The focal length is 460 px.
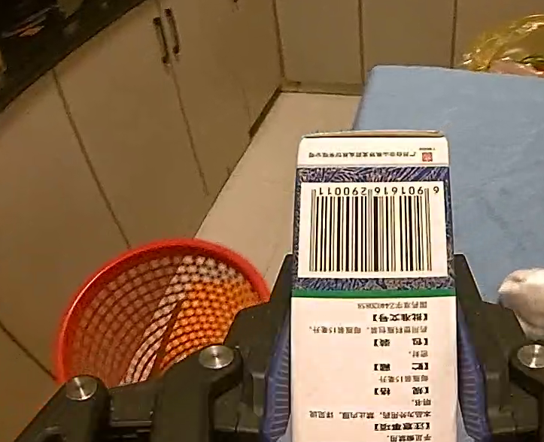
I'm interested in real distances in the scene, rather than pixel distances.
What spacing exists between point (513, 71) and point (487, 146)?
0.57 m

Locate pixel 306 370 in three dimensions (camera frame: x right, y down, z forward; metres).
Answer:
(0.006, 0.031, 0.093)

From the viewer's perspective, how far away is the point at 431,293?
0.297 feet

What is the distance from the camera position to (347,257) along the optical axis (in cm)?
9.5

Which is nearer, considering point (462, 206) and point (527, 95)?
point (462, 206)

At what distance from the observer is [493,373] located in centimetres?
7.3

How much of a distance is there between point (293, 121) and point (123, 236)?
972mm

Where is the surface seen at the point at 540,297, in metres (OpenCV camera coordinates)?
(0.191, 0.063, 0.295)

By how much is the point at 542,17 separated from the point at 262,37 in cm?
106.0

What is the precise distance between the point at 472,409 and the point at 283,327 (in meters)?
0.04

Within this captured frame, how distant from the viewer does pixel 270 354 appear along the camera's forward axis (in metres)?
0.09

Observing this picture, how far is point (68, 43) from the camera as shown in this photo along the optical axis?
0.79 metres

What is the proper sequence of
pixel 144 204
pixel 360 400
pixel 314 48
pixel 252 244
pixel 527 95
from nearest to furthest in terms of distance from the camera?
1. pixel 360 400
2. pixel 527 95
3. pixel 144 204
4. pixel 252 244
5. pixel 314 48

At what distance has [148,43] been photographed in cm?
105.1

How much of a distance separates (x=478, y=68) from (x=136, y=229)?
3.082ft

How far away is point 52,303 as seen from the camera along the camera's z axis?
879 mm

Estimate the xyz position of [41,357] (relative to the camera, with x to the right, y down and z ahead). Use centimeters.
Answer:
(-48.9, 29.3, 85.1)

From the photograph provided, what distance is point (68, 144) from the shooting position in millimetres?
869

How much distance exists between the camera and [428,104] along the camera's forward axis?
56.1 cm

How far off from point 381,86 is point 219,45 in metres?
0.92

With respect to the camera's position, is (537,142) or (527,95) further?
(527,95)

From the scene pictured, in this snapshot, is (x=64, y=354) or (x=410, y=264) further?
(x=64, y=354)

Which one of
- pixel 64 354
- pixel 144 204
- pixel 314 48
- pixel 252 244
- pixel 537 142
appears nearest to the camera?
pixel 64 354
